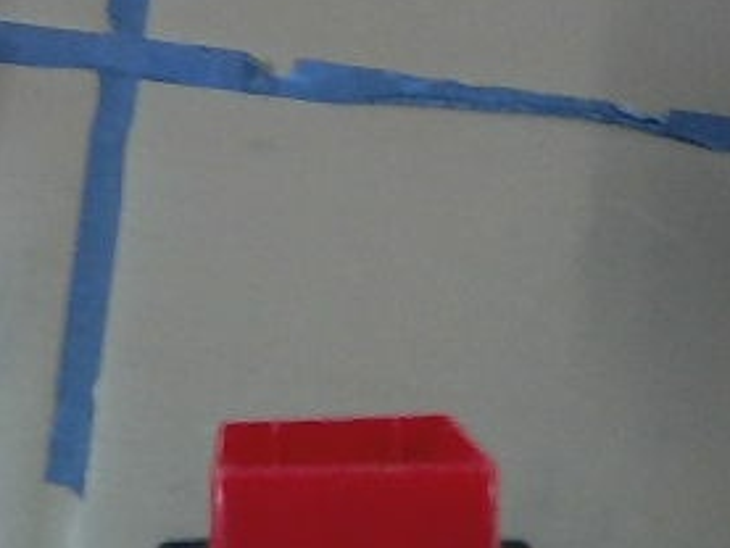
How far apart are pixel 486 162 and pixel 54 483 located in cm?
12.9

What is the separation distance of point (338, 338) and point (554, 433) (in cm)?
5.6

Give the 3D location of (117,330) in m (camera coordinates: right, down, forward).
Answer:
(-0.059, 0.014, 0.292)

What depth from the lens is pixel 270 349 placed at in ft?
0.969

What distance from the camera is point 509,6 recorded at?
292 millimetres

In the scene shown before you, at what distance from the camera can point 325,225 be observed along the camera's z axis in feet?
0.964

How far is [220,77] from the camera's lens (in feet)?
0.947

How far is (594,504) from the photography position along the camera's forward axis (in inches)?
11.98

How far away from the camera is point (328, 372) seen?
0.974 ft

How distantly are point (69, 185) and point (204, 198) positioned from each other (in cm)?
3.2

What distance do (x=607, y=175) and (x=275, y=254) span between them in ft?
0.267

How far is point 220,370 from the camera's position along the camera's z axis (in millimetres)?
295

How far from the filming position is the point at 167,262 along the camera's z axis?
0.292 m

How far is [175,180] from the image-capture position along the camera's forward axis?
0.290 meters

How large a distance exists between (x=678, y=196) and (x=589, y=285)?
30 mm

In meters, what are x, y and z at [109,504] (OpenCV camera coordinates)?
(-0.061, 0.055, 0.296)

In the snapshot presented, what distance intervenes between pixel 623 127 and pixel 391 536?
0.180m

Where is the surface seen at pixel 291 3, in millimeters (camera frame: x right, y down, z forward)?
(-17, -64, 288)
